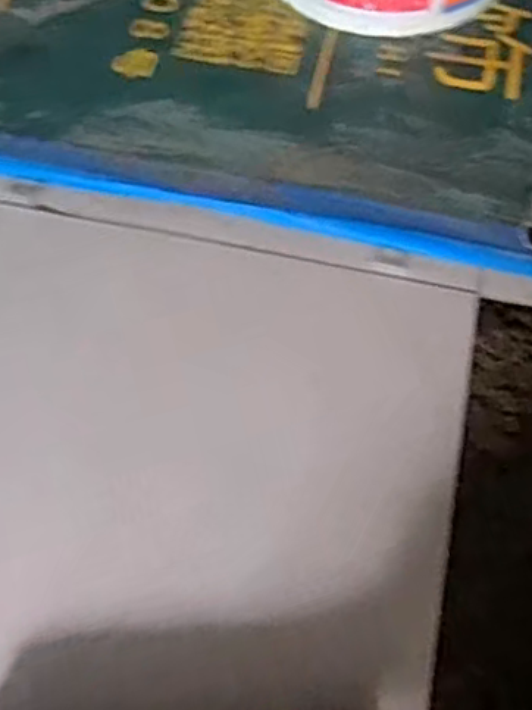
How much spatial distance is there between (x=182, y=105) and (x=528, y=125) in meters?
0.309

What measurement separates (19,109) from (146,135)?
0.113 metres

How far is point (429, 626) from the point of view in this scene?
0.591 metres

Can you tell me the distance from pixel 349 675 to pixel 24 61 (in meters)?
0.571

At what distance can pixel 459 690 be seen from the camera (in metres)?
0.580

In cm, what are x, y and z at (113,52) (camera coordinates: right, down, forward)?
(-14.1, -27.9, 76.7)

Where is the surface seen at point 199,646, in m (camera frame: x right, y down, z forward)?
(-0.040, 0.180, 0.590)

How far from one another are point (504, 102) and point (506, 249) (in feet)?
0.524

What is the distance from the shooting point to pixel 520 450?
61.5 cm

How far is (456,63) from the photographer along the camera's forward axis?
745mm

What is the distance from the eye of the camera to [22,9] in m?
0.787

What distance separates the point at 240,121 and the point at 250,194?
0.077 metres

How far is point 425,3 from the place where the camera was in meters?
0.729

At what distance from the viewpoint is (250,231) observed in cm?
69.4

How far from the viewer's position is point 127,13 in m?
0.781

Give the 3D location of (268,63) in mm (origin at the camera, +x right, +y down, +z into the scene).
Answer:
(1, -269, 759)

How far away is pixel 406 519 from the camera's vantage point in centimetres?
61.6
